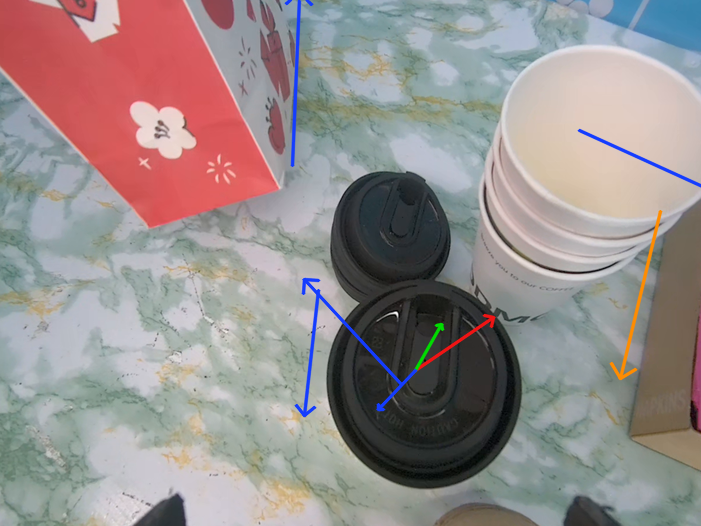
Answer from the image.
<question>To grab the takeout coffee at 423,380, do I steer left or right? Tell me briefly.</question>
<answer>To line up with the takeout coffee at 423,380, the gripper must shift right.</answer>
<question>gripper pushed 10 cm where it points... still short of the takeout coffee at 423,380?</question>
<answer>nope</answer>
